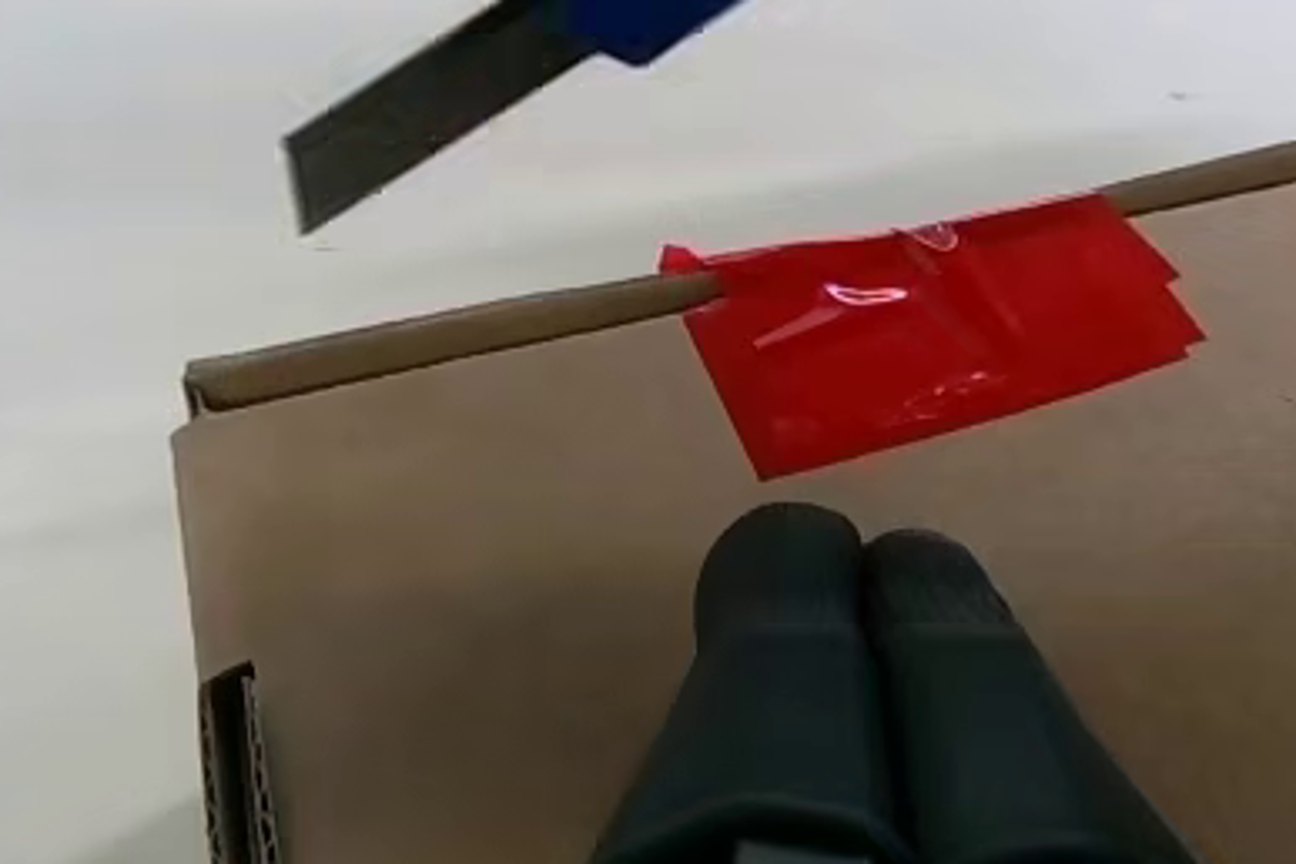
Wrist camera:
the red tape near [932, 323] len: 52 millimeters
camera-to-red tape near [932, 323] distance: 139 millimeters
